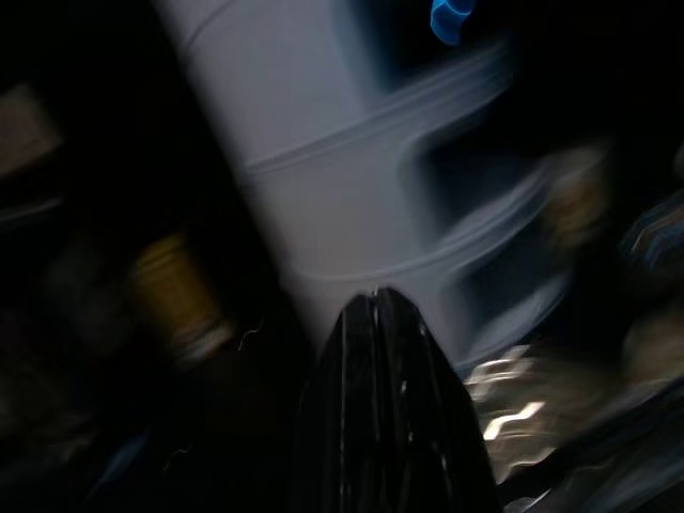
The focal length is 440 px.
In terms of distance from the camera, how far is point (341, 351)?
0.079 m

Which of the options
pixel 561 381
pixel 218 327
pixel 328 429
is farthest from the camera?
pixel 218 327

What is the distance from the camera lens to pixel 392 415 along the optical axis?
2.71 inches

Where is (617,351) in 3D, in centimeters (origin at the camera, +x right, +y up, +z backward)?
(20.5, -7.0, -31.5)

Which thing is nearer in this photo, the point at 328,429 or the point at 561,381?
the point at 328,429

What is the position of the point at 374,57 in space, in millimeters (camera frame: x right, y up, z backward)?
(21, 131, -278)

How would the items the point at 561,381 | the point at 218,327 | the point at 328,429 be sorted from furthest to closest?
the point at 218,327 → the point at 561,381 → the point at 328,429

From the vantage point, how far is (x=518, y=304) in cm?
37.0

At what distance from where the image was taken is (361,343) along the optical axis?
80 millimetres

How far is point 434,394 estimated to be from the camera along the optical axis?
0.232 ft

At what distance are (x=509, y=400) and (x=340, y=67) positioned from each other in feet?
0.788

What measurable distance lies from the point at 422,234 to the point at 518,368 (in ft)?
0.365

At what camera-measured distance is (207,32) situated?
317mm

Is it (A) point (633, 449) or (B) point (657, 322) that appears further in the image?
(B) point (657, 322)

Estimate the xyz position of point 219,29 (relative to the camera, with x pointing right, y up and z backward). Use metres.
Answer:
(-0.090, 0.166, -0.309)

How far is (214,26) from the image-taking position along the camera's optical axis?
31.0 centimetres

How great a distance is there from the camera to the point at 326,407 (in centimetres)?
7.0

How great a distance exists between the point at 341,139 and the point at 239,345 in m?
0.368

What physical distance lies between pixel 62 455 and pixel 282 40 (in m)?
0.482

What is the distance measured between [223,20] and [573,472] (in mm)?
354

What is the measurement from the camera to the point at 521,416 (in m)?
0.256

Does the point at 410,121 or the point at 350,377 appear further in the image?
the point at 410,121

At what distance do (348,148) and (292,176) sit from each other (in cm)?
6.3
